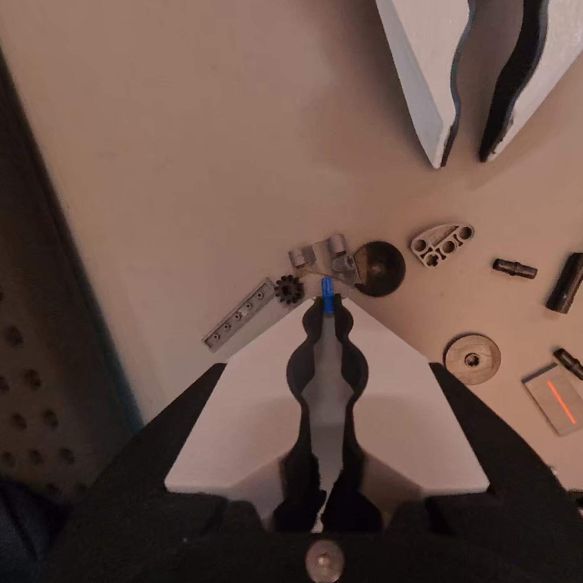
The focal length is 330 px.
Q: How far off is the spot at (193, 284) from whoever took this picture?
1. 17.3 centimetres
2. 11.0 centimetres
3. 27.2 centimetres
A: 1. 17.3 centimetres
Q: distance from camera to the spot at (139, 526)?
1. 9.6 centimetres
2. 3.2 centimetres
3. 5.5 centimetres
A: 3. 5.5 centimetres
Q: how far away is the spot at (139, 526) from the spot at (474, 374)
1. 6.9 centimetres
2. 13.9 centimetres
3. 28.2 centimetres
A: 2. 13.9 centimetres
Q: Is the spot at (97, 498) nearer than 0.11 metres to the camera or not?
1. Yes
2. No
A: 1. Yes
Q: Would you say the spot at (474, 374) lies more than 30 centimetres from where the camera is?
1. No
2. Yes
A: 1. No
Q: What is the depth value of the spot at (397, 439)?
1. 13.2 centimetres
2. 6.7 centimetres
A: 2. 6.7 centimetres
